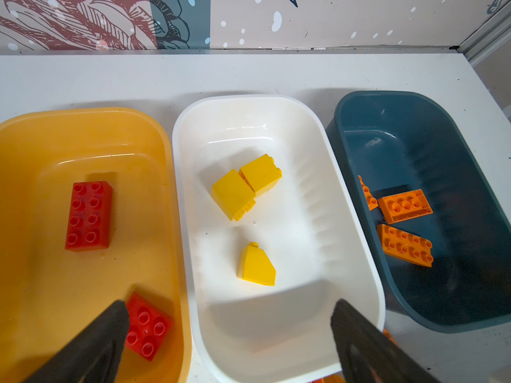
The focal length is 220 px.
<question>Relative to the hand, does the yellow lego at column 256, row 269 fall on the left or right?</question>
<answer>right</answer>
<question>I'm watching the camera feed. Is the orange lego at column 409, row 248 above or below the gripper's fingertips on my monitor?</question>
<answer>above</answer>
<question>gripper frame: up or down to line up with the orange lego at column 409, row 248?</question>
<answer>down</answer>
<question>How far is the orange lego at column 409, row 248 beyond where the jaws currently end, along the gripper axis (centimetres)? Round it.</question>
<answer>approx. 14 cm</answer>
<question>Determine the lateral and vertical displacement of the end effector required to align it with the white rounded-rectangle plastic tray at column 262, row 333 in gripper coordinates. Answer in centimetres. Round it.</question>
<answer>3 cm to the right and 13 cm down</answer>
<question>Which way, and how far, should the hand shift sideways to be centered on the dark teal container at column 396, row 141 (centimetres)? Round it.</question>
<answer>25 cm to the right</answer>
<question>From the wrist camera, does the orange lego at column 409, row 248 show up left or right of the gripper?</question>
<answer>right</answer>
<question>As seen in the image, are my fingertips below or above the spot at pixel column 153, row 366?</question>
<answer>above</answer>
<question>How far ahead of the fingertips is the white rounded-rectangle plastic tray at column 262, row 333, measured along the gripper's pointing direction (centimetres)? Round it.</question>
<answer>approx. 7 cm</answer>
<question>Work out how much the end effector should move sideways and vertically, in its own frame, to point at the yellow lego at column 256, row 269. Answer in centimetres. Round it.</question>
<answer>3 cm to the right and 7 cm down</answer>
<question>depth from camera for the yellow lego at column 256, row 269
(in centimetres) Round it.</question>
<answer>approx. 21 cm</answer>
